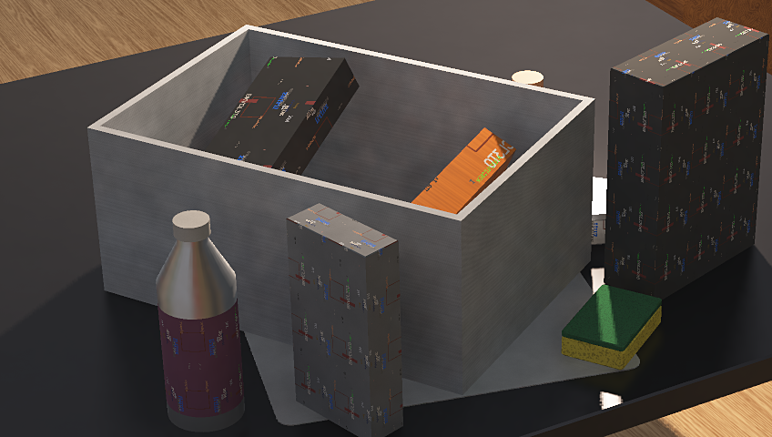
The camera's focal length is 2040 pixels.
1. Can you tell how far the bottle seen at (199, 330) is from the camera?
The camera is 5.4 ft from the bottle seen at (199, 330).
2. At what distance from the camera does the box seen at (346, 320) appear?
About 5.4 ft from the camera.
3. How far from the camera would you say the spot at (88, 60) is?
Approximately 13.4 ft.
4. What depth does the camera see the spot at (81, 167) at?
The depth is 7.0 ft.
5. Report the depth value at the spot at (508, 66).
7.7 ft or so.
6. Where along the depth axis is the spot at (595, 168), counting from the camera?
Maybe 6.9 ft.
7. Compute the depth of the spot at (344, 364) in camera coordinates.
Looks like 5.5 ft.
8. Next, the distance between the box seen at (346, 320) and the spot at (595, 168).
About 1.8 ft, straight-line.
